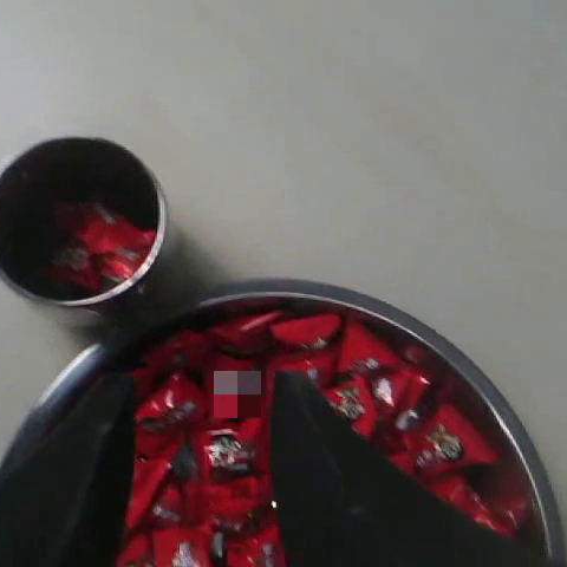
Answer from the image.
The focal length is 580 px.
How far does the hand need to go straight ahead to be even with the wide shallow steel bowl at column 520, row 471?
3.7 inches more.
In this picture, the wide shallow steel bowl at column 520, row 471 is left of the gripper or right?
Confirmed: right.
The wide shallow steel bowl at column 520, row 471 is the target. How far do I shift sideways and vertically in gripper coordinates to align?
Shift 5.1 inches right and 3.7 inches down.
